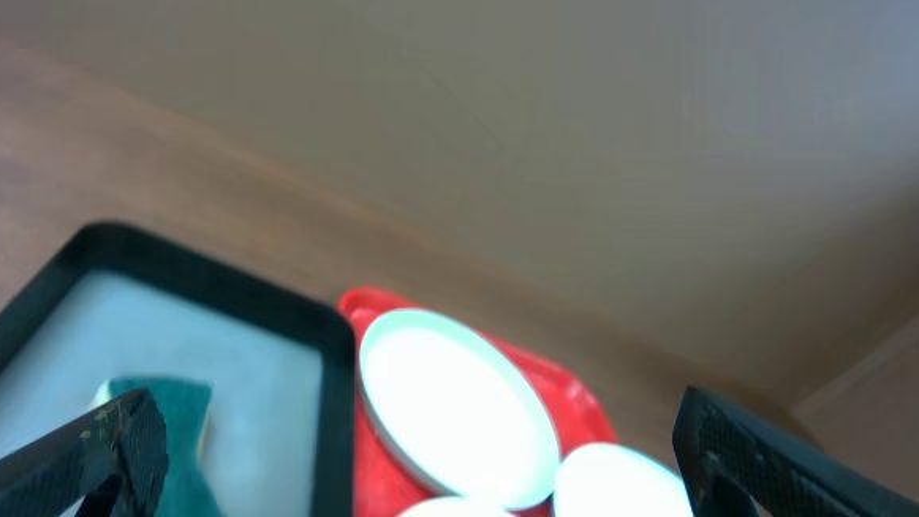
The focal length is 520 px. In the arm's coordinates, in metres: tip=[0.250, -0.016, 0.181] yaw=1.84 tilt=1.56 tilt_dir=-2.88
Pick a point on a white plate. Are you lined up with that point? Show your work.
White plate: at (462, 424)
Spot straight below the gripper: below the image
Error right in the image ~ 0.161 m
Error up in the image ~ 0.227 m
Image right, in the arm's axes = (cos(yaw), sin(yaw)) = (cos(1.84), sin(1.84)) = (-0.266, 0.964)
Image up, in the arm's axes = (-sin(yaw), cos(yaw)) = (-0.964, -0.266)
Move = error right * image right + error up * image up = 0.161 * (-0.266, 0.964) + 0.227 * (-0.964, -0.266) = (-0.262, 0.095) m
Target = tip + move = (0.250, -0.016) + (-0.262, 0.095) = (-0.012, 0.079) m
Distance to move = sqrt((-0.262)**2 + 0.095**2) = 0.279 m
Lined up (within 0.02 m)? 0.279 >= 0.02, so no
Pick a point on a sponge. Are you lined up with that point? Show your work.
Sponge: at (182, 396)
Spot straight below the gripper: below the image
Error right in the image ~ -0.040 m
Error up in the image ~ 0.129 m
Image right, in the arm's axes = (cos(yaw), sin(yaw)) = (cos(1.84), sin(1.84)) = (-0.266, 0.964)
Image up, in the arm's axes = (-sin(yaw), cos(yaw)) = (-0.964, -0.266)
Move = error right * image right + error up * image up = -0.040 * (-0.266, 0.964) + 0.129 * (-0.964, -0.266) = (-0.114, -0.073) m
Target = tip + move = (0.250, -0.016) + (-0.114, -0.073) = (0.136, -0.089) m
Distance to move = sqrt((-0.114)**2 + (-0.073)**2) = 0.135 m
Lined up (within 0.02 m)? 0.135 >= 0.02, so no
